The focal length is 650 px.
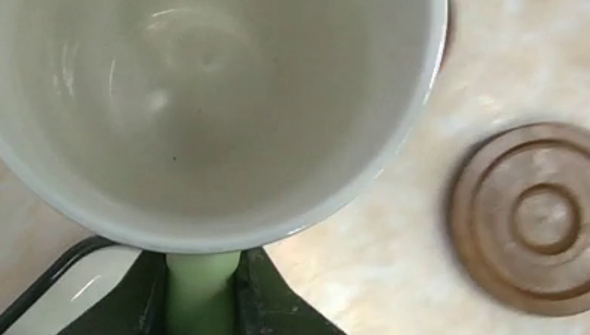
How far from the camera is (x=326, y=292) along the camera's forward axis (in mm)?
383

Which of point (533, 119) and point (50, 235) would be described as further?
point (533, 119)

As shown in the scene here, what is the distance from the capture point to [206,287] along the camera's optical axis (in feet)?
0.37

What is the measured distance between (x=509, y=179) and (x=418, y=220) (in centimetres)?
5.6

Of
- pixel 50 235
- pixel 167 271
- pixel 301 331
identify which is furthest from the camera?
pixel 50 235

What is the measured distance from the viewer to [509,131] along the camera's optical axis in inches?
15.45

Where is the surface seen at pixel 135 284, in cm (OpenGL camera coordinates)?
(-2.7, -2.0, -10.7)

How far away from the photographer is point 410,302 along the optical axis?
15.27 inches

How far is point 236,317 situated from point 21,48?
0.06 metres

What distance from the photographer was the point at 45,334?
14.22 inches

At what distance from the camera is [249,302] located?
4.02 inches

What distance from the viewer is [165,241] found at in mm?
97

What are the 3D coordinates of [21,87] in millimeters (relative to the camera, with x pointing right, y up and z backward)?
(-46, 13, -103)

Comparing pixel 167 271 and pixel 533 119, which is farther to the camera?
pixel 533 119

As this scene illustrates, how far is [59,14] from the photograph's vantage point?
4.44 inches

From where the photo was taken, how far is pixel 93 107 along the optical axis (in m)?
0.12

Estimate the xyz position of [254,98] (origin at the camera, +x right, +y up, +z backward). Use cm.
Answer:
(-0.9, 1.5, -14.0)

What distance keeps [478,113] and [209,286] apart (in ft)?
1.03

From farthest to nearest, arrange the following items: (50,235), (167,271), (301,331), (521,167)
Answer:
1. (521,167)
2. (50,235)
3. (167,271)
4. (301,331)

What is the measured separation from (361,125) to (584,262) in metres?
0.33

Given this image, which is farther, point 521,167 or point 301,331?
point 521,167

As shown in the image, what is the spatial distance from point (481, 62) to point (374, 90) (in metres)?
0.31

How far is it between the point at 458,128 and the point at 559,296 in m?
0.11
